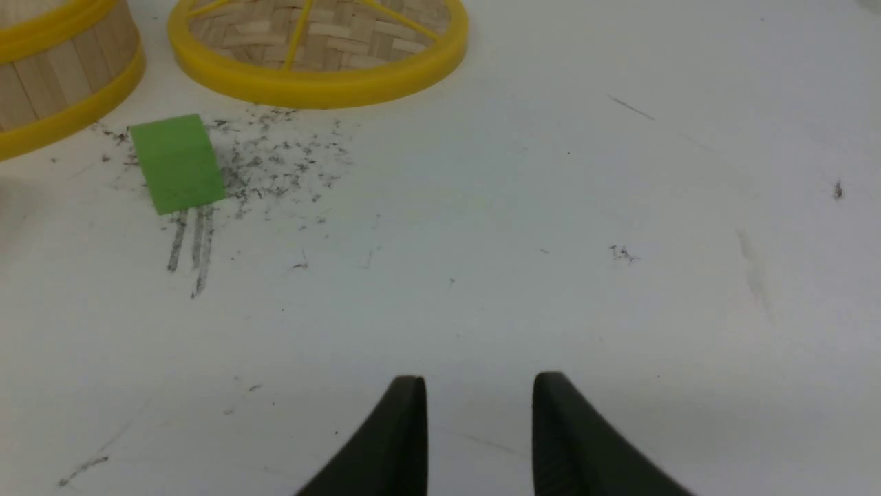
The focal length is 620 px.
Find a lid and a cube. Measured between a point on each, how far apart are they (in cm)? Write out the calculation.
Lid: pixel (316, 47), depth ≈ 41.5 cm
Cube: pixel (177, 164), depth ≈ 31.2 cm
Gap across the image ≈ 10.4 cm
Depth gap = 41.5 − 31.2 = 10.3 cm
Distance = √(gap across the image² + depth gap²) = √(10.4² + 10.3²) = 14.6 cm
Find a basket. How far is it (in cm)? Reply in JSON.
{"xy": [62, 76], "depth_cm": 35.7}
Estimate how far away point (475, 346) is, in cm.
27.1
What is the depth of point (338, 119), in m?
0.40
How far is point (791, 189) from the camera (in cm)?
36.4
